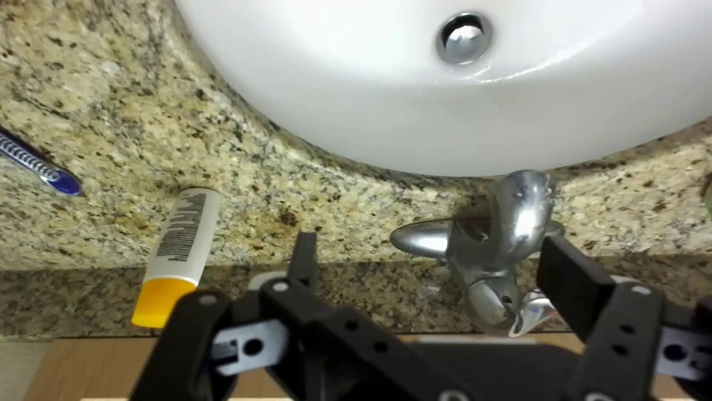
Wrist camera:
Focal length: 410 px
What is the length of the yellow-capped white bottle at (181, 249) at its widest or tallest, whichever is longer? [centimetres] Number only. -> 11.7
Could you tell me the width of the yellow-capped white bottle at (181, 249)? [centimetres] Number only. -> 4.3
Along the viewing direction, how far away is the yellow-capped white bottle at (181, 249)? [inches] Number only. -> 12.4
